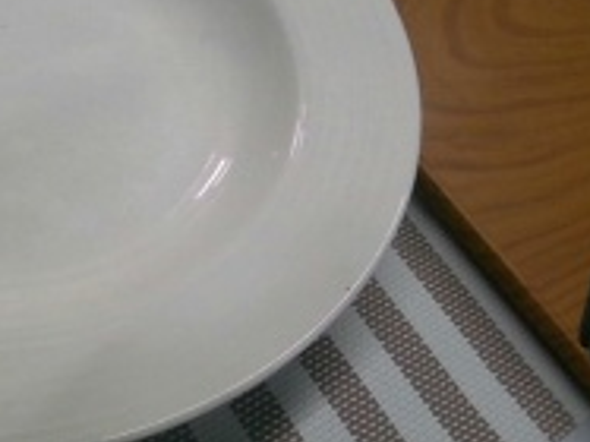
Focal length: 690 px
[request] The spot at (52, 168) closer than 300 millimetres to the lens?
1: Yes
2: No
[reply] 1
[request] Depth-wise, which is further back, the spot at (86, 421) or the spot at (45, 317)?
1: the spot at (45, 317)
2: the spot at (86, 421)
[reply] 1
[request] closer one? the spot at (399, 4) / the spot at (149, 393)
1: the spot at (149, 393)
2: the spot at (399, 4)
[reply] 1
